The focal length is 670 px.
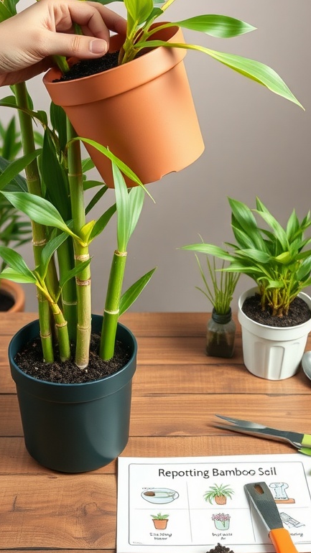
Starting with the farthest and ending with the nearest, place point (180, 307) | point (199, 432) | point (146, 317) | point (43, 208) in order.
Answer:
point (180, 307) → point (146, 317) → point (199, 432) → point (43, 208)

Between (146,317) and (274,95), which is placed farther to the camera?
(274,95)

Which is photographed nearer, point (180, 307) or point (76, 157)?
point (76, 157)

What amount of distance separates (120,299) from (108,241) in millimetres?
1104

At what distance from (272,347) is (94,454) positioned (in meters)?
0.37

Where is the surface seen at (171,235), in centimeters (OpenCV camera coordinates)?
(5, -13, 206)

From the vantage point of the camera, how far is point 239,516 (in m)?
0.92

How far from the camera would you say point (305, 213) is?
6.73ft

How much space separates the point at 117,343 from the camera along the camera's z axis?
104cm

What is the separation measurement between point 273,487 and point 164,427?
20cm

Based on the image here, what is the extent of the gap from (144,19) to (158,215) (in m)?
1.29

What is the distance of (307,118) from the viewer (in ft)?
6.30

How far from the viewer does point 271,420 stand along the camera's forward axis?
3.60 ft

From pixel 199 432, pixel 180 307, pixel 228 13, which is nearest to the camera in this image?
pixel 199 432

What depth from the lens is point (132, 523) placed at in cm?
91

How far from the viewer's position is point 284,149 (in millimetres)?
1959

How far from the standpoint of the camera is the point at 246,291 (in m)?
1.26

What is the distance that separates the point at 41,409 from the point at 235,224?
1.61 ft

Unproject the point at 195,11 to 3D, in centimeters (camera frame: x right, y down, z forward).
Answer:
(10, -70, 177)

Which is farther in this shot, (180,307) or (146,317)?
(180,307)

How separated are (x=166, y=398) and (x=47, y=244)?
1.31 feet

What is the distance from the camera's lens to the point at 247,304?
122 cm

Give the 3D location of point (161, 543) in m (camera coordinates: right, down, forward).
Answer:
(0.01, 0.35, 0.88)
